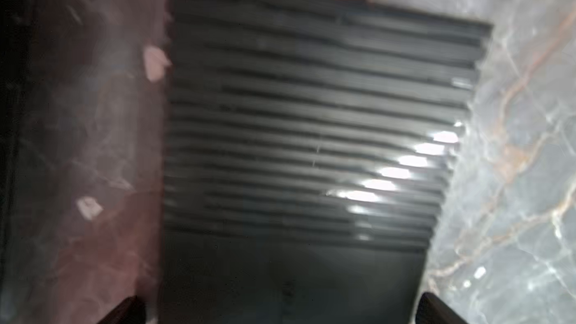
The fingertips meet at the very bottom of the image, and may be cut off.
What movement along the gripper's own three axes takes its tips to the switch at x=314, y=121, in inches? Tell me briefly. 0.3 inches right, 2.6 inches up and 0.2 inches back, gripper frame.
